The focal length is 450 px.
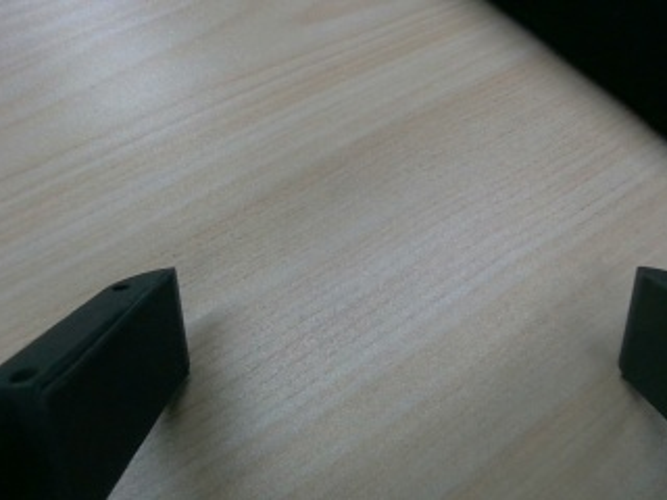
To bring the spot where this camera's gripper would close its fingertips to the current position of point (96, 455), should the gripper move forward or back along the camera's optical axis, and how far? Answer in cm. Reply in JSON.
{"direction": "back", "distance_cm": 4.8}

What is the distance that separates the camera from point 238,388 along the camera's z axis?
102 mm

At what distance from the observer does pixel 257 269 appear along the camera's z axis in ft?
0.38

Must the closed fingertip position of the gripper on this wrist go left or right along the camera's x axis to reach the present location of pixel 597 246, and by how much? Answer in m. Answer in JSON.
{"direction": "right", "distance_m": 0.051}

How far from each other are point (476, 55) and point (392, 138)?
0.05m

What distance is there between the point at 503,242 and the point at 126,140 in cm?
11.1

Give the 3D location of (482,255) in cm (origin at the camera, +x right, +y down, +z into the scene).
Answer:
(3.9, 0.1, 11.4)

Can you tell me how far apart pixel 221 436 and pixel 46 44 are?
0.14 meters

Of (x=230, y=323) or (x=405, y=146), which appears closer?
(x=230, y=323)

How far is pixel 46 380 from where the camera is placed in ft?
0.19

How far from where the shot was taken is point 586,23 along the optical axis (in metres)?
0.14

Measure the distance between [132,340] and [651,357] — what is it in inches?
3.49

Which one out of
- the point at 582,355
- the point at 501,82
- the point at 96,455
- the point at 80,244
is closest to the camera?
the point at 96,455

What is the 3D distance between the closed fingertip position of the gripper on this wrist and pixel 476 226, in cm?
2.5

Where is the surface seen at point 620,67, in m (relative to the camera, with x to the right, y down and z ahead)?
(0.090, -0.058, 0.135)

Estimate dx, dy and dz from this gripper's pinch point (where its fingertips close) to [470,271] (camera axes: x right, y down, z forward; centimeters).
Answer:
(1.6, -0.2, 0.0)

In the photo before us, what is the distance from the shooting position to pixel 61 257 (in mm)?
120

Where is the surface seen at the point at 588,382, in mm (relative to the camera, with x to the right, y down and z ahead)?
(58, 30, 98)

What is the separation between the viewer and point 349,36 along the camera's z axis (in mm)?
155

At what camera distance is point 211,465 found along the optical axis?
9.5 centimetres

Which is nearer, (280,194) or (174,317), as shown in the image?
(174,317)

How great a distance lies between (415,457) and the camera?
9.4 centimetres

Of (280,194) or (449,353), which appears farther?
(280,194)

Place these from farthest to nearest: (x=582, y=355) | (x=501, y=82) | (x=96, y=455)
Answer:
(x=501, y=82)
(x=582, y=355)
(x=96, y=455)

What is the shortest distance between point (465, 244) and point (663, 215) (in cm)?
5.6

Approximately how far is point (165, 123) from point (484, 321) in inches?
4.24

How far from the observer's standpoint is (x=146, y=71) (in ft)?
0.49
